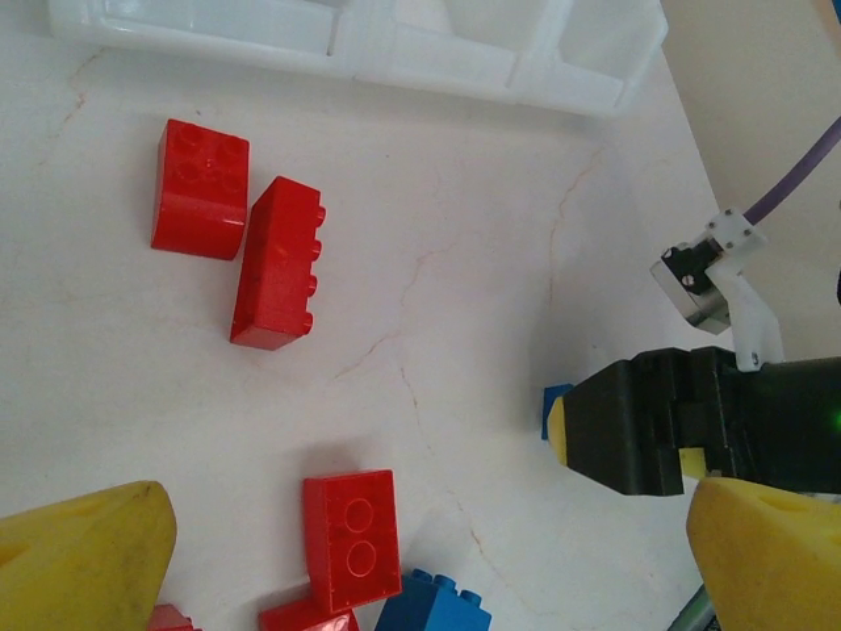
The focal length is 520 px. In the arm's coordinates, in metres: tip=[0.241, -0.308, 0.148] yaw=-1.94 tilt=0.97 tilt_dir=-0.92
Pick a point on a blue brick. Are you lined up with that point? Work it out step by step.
Blue brick: pixel (430, 605)
Going straight down, the gripper lands at: (216, 500)
Offset right in the image ≈ 0.078 m
Offset up in the image ≈ -0.040 m
Image right, in the arm's axes = (cos(yaw), sin(yaw)) = (cos(-1.94), sin(-1.94)) = (-0.361, -0.933)
Image up, in the arm's axes = (-sin(yaw), cos(yaw)) = (0.933, -0.361)
Move = offset right * image right + offset up * image up = 0.078 * (-0.361, -0.933) + (-0.040) * (0.933, -0.361) = (-0.065, -0.058) m
Goal = tip + move = (0.241, -0.308) + (-0.065, -0.058) = (0.176, -0.366) m
Length of the move = sqrt((-0.065)^2 + (-0.058)^2) = 0.087 m
Lined up (within 0.02 m)? 0.087 >= 0.02, so no
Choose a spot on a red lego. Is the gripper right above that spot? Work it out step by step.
Red lego: pixel (203, 163)
Going straight down, the gripper lands at: (216, 500)
Offset right in the image ≈ -0.027 m
Offset up in the image ≈ 0.123 m
Image right, in the arm's axes = (cos(yaw), sin(yaw)) = (cos(-1.94), sin(-1.94)) = (-0.361, -0.933)
Image up, in the arm's axes = (-sin(yaw), cos(yaw)) = (0.933, -0.361)
Move = offset right * image right + offset up * image up = -0.027 * (-0.361, -0.933) + 0.123 * (0.933, -0.361) = (0.125, -0.019) m
Goal = tip + move = (0.241, -0.308) + (0.125, -0.019) = (0.366, -0.327) m
Length of the move = sqrt(0.125^2 + (-0.019)^2) = 0.126 m
Lined up (within 0.02 m)? 0.126 >= 0.02, so no
